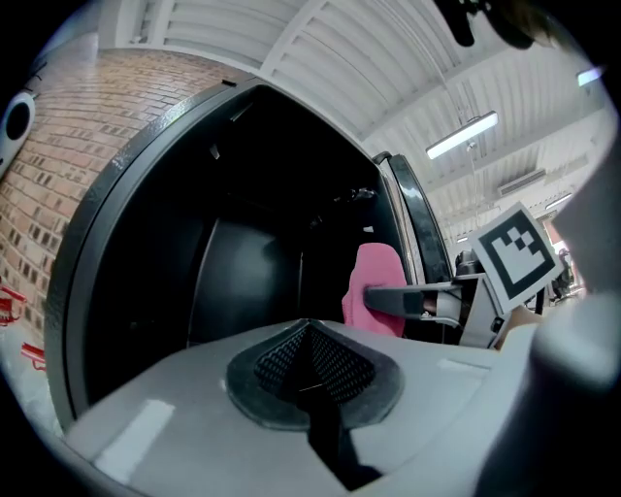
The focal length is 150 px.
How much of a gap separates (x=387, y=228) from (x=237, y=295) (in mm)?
376

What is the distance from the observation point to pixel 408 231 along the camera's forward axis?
244 millimetres

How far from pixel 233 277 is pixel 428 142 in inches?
113.23

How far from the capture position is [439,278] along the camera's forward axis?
7.22 inches

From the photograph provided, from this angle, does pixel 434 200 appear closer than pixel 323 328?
No

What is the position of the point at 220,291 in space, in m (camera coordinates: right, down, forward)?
(-0.218, 0.108, 0.310)

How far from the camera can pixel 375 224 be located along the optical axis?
289 millimetres

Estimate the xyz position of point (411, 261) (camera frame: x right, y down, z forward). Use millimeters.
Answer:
(172, 26, 222)

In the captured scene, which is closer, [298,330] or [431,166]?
[298,330]

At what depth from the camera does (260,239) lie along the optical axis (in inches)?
16.49

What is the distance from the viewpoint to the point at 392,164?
0.305m

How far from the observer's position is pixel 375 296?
0.496ft

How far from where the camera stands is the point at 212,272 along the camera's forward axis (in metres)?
0.310

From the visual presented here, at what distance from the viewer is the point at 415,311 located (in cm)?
10.9

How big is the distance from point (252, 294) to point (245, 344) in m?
0.319

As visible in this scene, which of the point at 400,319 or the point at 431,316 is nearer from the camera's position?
the point at 431,316

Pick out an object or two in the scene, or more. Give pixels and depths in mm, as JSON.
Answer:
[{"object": "cloth", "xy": [374, 281], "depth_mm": 172}]

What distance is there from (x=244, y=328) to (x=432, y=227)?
0.458m
